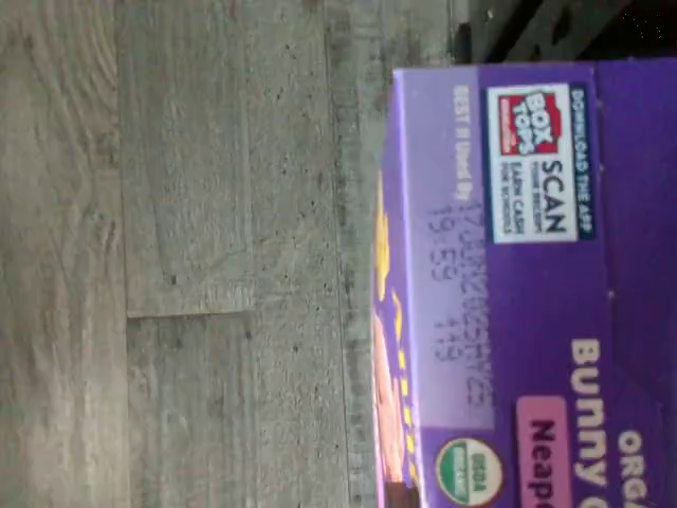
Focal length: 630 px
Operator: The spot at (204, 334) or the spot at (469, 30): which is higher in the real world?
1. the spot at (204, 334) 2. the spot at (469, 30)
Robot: 2. the spot at (469, 30)
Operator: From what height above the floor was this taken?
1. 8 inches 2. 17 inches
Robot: 2. 17 inches
